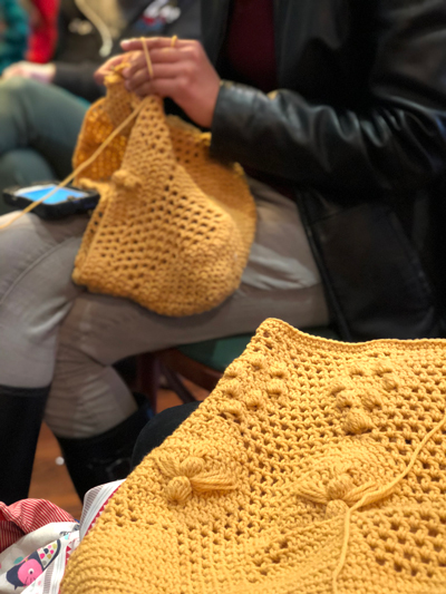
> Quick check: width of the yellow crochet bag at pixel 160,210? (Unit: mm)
Something like 242 mm.
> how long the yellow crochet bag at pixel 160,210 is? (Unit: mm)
350 mm end to end.
